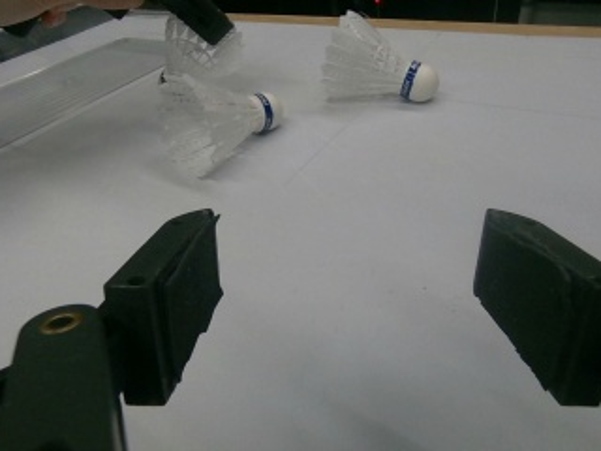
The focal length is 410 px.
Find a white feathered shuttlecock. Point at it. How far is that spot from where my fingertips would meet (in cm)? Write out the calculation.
Where the fingertips would meet: at (346, 249), depth: about 11.2 cm
White feathered shuttlecock: at (211, 115), depth: about 25.2 cm
Ahead = object depth - fingertip depth = 25.2 - 11.2 = 14.0 cm
Right of the fingertips: about -7.3 cm
Down from the fingertips: about -7.4 cm
Distance = sqrt(ahead^2 + right^2 + down^2) = sqrt(14.0^2 + (-7.3)^2 + (-7.4)^2) = 17.4 cm
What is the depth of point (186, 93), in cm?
25.7
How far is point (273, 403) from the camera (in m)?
0.141
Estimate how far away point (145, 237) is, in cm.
21.7
